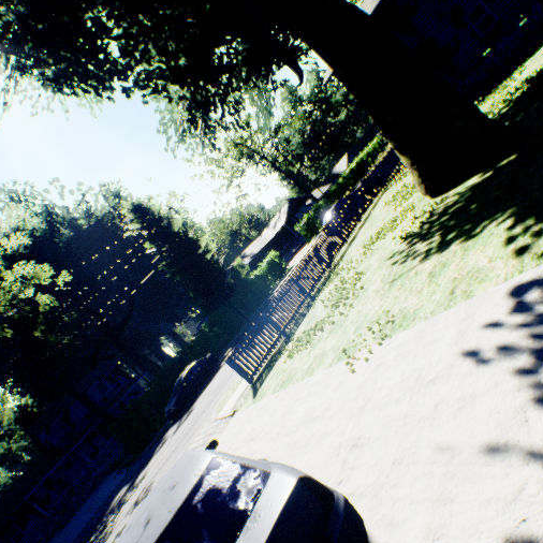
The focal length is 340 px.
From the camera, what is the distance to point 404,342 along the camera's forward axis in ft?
18.0

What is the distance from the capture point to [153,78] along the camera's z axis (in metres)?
14.5

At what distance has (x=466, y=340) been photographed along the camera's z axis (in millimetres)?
4260

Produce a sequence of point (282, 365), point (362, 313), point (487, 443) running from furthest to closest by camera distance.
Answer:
point (282, 365), point (362, 313), point (487, 443)

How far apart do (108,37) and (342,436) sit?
17983 mm

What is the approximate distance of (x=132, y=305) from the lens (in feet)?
183

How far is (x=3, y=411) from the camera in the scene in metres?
65.9

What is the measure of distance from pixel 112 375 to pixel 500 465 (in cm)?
4665

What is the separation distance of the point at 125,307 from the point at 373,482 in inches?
2455

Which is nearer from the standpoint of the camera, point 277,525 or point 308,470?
point 277,525

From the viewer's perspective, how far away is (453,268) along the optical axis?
6.06 m

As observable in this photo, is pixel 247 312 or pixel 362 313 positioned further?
pixel 247 312

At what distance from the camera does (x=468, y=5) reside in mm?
20626

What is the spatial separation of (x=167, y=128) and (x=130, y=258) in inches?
1377

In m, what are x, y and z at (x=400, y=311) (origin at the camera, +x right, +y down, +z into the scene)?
(2.45, 0.78, 6.48)

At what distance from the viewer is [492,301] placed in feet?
14.6

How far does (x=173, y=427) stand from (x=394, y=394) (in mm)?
18612

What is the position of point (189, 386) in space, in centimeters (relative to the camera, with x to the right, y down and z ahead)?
(-525, 743, 2161)

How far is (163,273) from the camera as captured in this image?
5872cm

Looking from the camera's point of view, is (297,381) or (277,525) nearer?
(277,525)

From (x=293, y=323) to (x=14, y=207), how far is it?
21.3 meters

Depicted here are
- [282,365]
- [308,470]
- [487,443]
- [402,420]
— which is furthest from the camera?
[282,365]

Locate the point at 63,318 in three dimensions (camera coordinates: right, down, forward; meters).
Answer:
(-19.82, 4.53, 32.53)
